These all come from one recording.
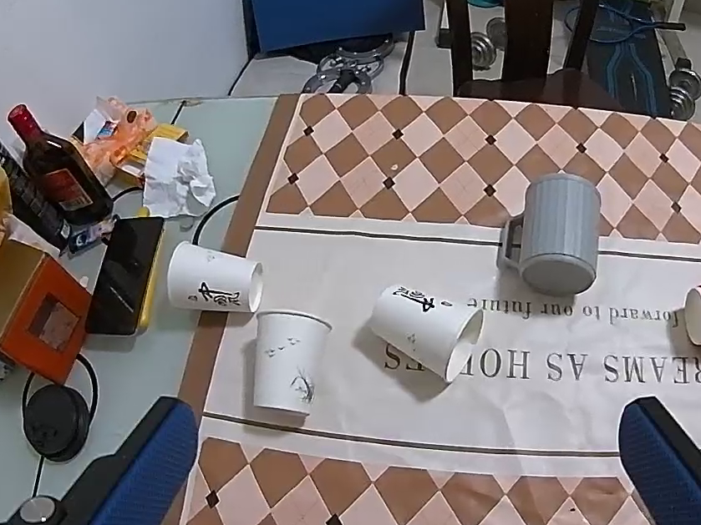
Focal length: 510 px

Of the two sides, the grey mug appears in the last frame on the right.
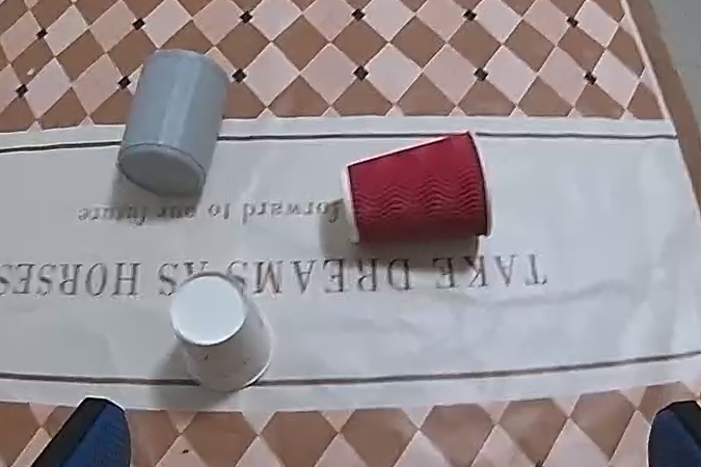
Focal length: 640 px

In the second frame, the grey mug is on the left.
